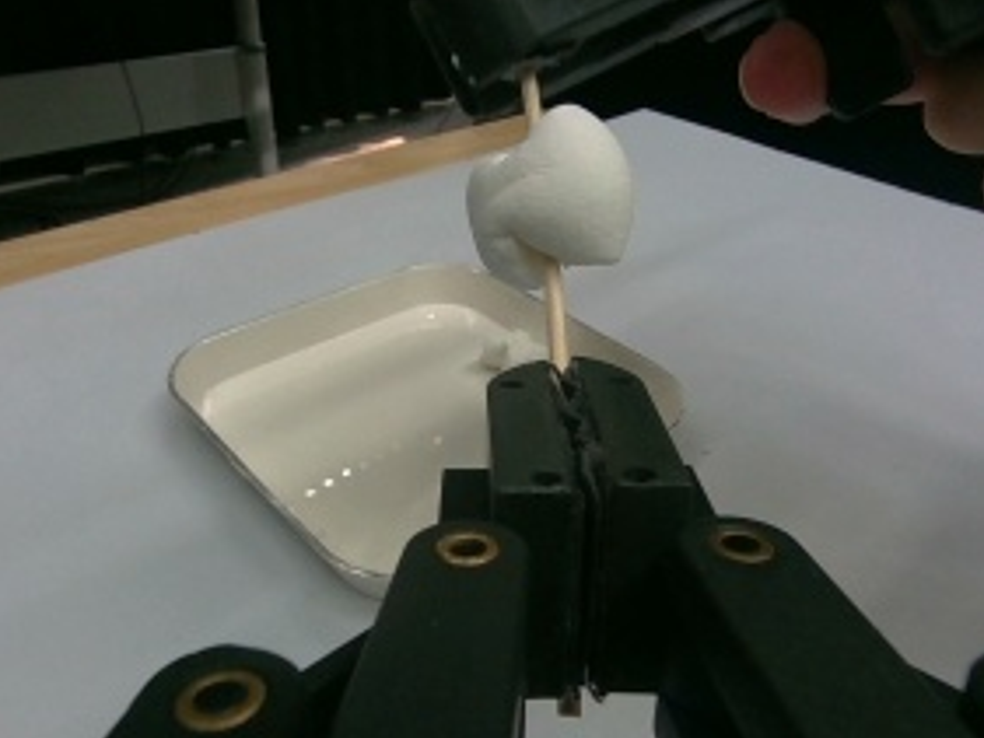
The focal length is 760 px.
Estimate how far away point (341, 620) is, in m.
0.219
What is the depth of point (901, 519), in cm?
26.2
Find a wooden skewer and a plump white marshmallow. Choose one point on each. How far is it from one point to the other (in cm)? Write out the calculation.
Wooden skewer: pixel (530, 78), depth ≈ 12.2 cm
Plump white marshmallow: pixel (551, 201), depth ≈ 11.9 cm
Offset across the image ≈ 2.1 cm
Depth offset = 12.2 - 11.9 = 0.3 cm
Distance = sqrt(offset across the image^2 + depth offset^2) = sqrt(2.1^2 + 0.3^2) = 2.1 cm
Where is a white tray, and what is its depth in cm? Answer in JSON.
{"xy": [334, 393], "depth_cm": 30.0}
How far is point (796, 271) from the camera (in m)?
0.409
